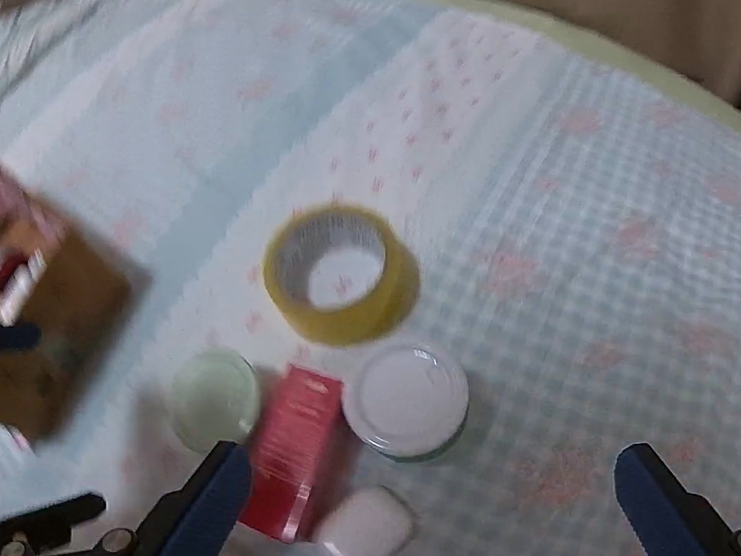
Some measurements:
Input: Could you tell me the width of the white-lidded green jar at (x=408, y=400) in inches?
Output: 2.5 inches
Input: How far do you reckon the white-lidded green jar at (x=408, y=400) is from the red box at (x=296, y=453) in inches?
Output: 2.8 inches
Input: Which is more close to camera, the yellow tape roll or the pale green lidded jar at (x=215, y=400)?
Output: the pale green lidded jar
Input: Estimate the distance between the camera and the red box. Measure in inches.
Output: 8.9 inches
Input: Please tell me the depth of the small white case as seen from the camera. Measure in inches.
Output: 8.9 inches
